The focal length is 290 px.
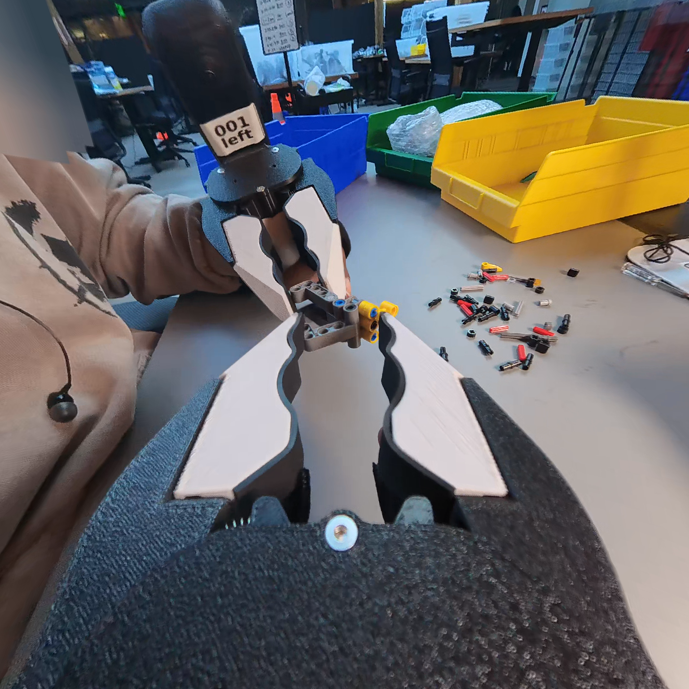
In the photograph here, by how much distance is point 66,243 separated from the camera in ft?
0.767

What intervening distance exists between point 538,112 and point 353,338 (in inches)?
21.85

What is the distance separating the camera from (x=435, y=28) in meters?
2.645

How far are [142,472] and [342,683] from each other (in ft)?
0.181

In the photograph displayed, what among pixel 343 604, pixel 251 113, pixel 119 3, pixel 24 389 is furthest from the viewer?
pixel 119 3

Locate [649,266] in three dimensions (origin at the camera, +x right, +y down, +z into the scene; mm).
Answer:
(315, -80, 299)

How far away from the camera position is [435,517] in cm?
6.7

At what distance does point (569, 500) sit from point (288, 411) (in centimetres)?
6.8

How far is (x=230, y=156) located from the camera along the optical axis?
0.222 meters

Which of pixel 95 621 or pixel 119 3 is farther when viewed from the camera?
pixel 119 3

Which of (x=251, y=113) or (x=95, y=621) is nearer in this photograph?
(x=95, y=621)

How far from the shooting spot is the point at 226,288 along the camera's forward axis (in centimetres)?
33.9

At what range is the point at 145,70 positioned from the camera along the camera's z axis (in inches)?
151.09

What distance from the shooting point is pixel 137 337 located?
12.08 inches

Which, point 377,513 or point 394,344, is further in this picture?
point 377,513

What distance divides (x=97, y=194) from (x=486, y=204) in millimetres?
444

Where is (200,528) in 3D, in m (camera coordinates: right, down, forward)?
(-0.028, 0.035, 0.055)

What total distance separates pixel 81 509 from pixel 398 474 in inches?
8.96

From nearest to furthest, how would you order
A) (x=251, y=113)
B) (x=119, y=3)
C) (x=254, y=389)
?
(x=254, y=389)
(x=251, y=113)
(x=119, y=3)

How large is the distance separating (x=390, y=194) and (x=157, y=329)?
44.6cm

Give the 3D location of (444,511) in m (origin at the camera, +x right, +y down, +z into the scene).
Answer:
(0.022, 0.038, 0.065)

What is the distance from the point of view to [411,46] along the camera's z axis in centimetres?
391.4

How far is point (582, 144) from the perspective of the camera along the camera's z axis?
0.502 m
